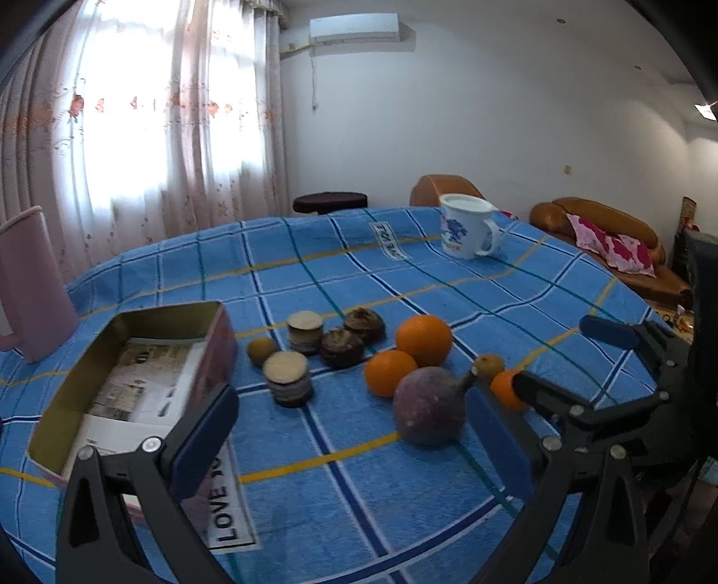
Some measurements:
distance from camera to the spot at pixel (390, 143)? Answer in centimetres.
approximately 215.5 centimetres
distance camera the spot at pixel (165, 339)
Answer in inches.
approximately 9.9 inches
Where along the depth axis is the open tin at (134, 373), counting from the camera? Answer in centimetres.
approximately 20.9 centimetres
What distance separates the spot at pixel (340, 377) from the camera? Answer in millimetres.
approximately 220 millimetres
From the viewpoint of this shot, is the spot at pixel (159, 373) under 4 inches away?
no
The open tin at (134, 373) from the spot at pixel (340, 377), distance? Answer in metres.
approximately 0.212 metres
